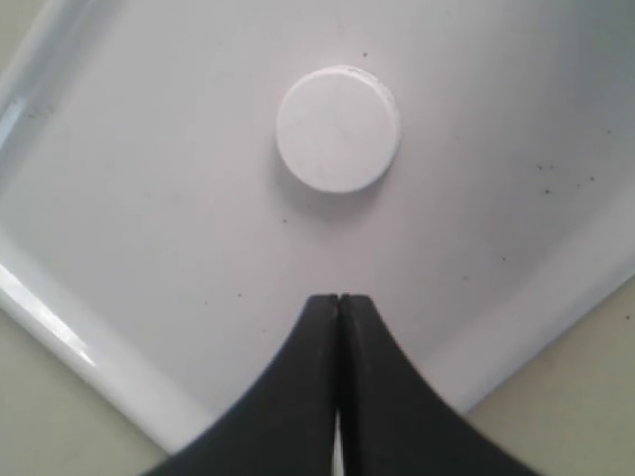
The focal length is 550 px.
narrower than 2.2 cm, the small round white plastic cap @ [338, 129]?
No
